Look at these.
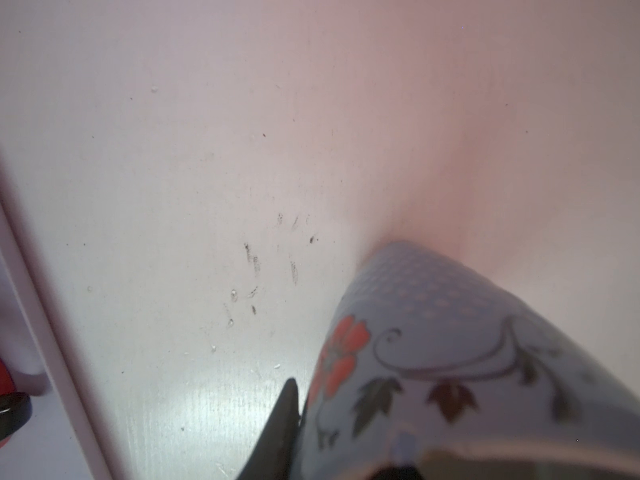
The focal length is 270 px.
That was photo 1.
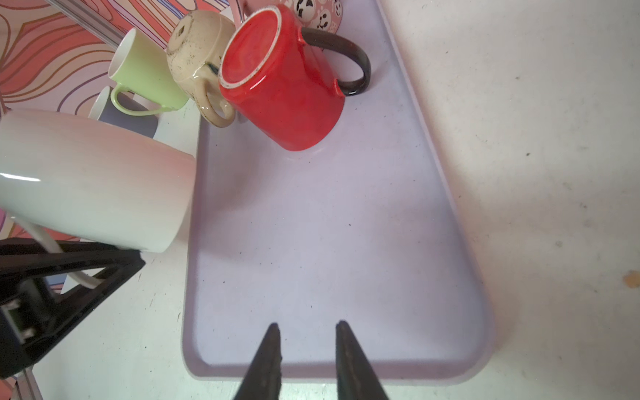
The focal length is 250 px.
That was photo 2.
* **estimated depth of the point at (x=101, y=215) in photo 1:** 170 mm
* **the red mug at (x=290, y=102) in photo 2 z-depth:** 192 mm
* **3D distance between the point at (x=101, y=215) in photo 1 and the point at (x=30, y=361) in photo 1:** 115 mm
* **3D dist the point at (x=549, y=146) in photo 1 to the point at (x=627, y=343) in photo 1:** 104 mm
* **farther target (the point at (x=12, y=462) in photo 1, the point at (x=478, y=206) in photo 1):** the point at (x=12, y=462) in photo 1
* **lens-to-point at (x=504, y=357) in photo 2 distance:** 136 mm
